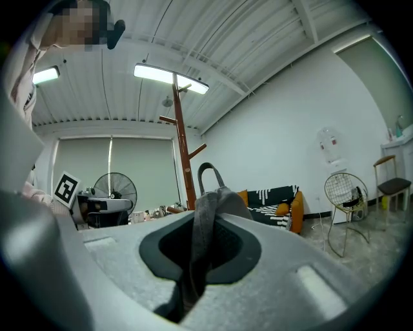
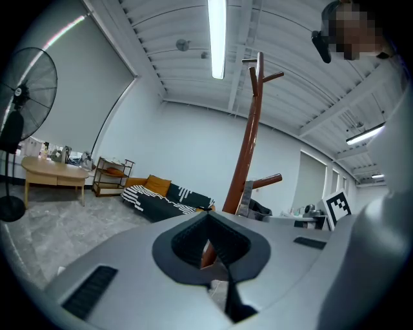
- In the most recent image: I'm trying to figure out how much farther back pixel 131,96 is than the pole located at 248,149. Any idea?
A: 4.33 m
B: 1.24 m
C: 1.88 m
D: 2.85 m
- B
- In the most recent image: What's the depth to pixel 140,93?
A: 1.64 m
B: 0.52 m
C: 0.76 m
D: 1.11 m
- A
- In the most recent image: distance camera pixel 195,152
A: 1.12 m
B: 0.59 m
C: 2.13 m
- C
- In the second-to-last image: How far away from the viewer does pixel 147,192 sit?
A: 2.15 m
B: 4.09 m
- A
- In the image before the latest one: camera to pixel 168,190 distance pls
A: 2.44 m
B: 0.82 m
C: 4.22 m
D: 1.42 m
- A
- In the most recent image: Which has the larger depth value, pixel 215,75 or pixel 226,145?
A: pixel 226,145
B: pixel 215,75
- A
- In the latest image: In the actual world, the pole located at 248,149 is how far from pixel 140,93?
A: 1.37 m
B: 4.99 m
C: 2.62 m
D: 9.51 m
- C
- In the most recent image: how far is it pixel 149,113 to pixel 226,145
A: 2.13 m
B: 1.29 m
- A
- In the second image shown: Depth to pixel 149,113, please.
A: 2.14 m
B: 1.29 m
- A
